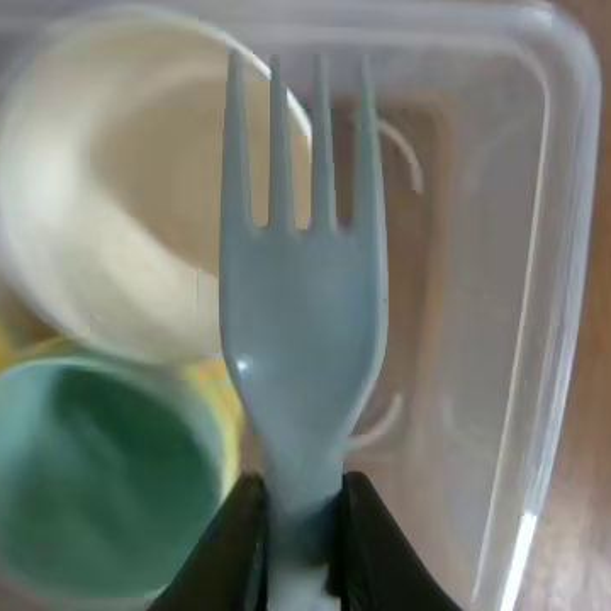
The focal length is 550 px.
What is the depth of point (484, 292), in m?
0.235
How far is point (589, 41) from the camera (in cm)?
20.6
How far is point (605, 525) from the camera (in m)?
0.265
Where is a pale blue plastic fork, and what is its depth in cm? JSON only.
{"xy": [301, 277], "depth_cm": 8.6}
